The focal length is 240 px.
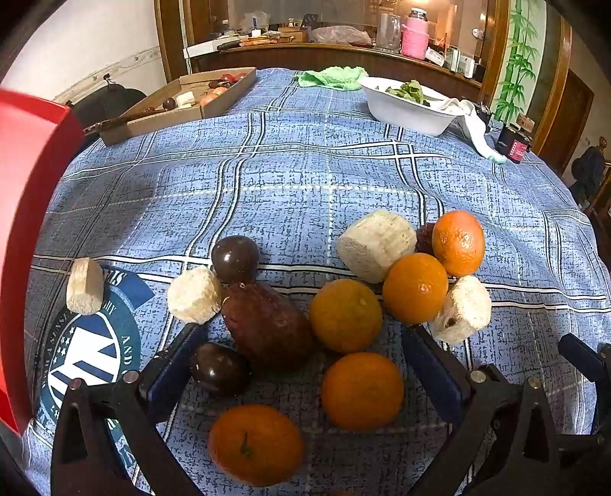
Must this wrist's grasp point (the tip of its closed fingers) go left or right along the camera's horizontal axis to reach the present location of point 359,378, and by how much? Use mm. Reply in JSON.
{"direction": "right", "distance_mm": 20}

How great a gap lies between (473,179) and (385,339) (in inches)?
6.97

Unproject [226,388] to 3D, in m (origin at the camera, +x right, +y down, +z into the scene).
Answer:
(-0.033, 0.055, 0.083)

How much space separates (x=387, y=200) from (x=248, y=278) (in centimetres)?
11.2

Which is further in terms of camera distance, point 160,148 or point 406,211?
point 160,148

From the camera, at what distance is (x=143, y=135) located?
9.42 inches

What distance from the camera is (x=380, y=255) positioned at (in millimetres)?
108

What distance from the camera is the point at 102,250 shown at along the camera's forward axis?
0.139 m

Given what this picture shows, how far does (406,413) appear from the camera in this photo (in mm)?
86

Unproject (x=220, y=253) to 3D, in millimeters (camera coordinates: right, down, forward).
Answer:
(-42, -2, 111)

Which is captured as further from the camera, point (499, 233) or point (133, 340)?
point (499, 233)

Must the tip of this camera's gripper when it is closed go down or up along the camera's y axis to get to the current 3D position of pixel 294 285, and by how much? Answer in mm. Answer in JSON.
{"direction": "up", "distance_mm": 20}

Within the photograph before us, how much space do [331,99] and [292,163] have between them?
241 millimetres

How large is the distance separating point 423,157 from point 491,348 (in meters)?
0.178

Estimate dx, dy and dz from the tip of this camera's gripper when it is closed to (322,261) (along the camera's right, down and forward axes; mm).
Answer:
(11, -32, 6)

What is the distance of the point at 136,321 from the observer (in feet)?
0.361

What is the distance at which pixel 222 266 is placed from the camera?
0.363 feet

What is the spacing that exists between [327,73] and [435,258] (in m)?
0.460

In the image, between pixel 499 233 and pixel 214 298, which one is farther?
pixel 499 233

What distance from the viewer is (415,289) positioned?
3.78 inches

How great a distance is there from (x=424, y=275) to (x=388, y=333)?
3.6 centimetres

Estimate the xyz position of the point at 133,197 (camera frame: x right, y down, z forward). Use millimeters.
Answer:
(-164, -57, 176)

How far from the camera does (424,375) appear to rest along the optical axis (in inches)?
3.10

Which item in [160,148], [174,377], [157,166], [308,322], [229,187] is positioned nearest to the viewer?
[174,377]

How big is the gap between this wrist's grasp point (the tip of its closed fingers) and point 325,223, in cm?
6.3

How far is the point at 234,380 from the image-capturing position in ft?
0.276

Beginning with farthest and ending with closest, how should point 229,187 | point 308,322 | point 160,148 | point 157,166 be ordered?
point 160,148 → point 157,166 → point 229,187 → point 308,322
